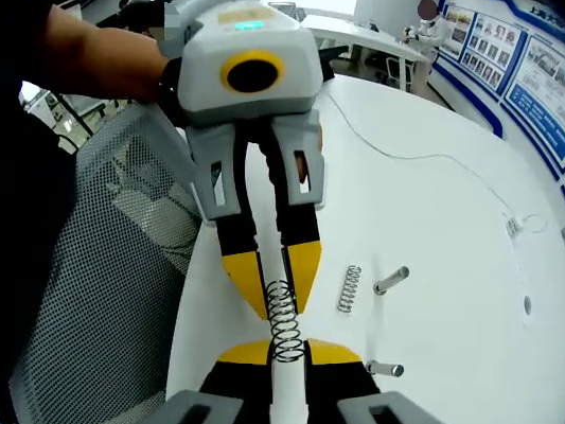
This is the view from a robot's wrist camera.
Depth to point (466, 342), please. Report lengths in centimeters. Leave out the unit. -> 18.4
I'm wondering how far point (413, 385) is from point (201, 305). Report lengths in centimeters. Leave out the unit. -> 26.1
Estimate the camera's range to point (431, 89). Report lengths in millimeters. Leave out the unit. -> 2755
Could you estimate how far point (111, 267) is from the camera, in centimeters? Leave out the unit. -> 18.9
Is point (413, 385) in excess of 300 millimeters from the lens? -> No.
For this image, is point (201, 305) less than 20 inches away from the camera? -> Yes.
